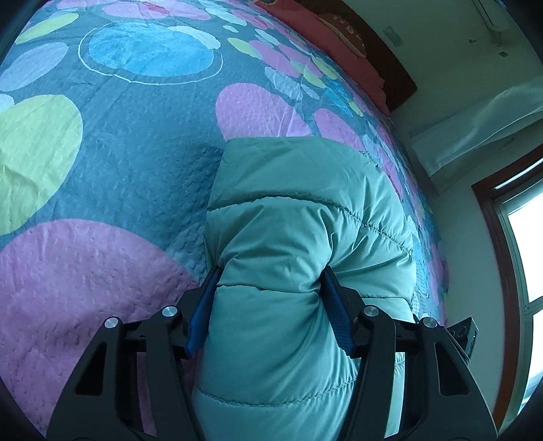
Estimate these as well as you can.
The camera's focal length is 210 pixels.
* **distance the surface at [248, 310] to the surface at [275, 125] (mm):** 185
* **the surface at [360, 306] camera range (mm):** 76
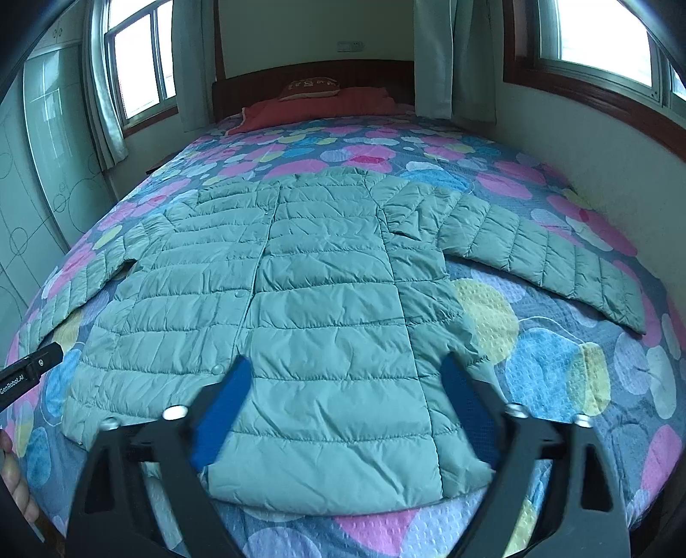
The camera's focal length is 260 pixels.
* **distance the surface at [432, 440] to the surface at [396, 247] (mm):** 219
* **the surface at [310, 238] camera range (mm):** 327
